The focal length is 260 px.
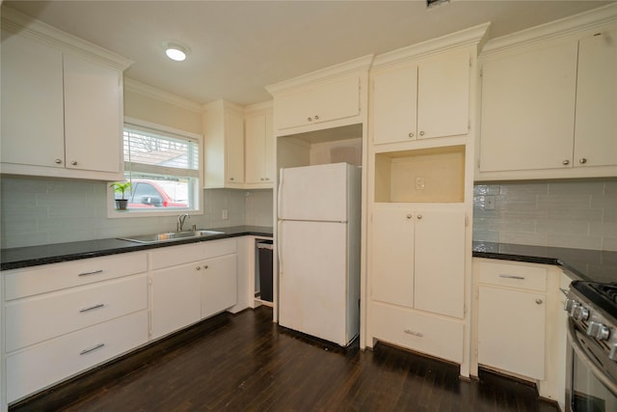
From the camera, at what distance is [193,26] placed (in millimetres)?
1742

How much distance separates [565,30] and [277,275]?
2.94m

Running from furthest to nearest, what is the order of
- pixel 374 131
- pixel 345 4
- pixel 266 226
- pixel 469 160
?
pixel 266 226, pixel 374 131, pixel 469 160, pixel 345 4

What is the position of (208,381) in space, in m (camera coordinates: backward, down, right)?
(-1.80, 1.23, -0.70)

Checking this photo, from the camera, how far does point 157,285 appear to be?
2.16 metres

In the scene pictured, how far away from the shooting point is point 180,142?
3.03 m

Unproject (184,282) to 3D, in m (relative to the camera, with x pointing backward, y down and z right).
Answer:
(-2.37, 0.70, -1.14)

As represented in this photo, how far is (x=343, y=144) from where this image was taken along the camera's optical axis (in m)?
2.86

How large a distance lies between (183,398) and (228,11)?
2.46 metres

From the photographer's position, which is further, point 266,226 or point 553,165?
point 266,226

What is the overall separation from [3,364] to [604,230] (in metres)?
3.94

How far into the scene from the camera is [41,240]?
6.55ft

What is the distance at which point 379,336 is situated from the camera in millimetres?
2182

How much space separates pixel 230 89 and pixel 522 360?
11.0ft

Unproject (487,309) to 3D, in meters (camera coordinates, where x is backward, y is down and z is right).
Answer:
(-1.82, 0.73, 1.26)

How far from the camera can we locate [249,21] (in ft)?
5.57

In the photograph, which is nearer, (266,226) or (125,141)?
(125,141)

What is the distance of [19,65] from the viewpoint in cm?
166

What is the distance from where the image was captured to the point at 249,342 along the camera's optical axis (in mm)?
2314

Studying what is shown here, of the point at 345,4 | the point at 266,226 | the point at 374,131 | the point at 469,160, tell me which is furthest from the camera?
the point at 266,226

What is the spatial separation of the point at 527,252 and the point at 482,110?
42.8 inches

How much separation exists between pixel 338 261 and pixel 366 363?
81 cm

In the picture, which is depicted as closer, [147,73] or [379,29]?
[379,29]
